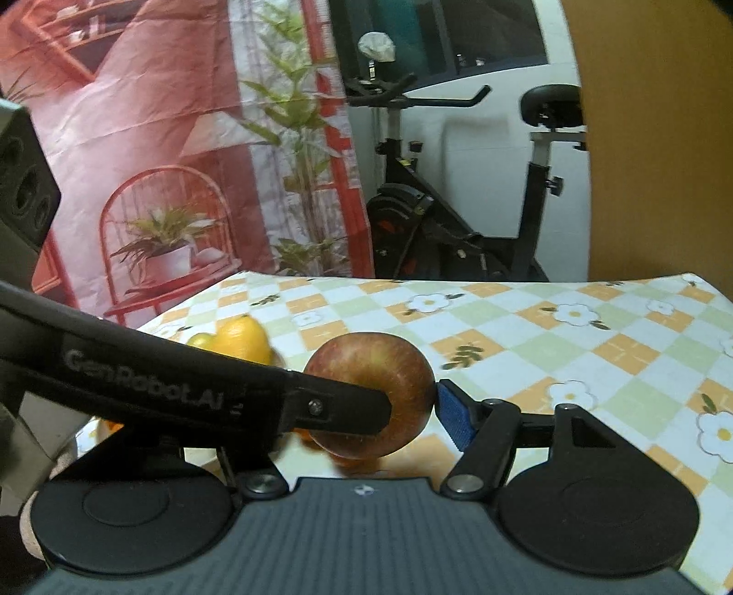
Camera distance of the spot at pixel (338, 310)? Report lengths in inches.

Somewhere near 17.6 in.

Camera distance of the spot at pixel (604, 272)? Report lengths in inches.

Somewhere near 18.9 in.

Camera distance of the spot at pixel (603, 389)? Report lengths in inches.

Somewhere near 8.5 in.

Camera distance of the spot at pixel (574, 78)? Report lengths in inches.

Somewhere near 30.7 in.

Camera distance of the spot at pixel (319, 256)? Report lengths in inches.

Somewhere near 47.0 in.

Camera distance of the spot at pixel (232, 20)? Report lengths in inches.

Somewhere near 30.4 in.

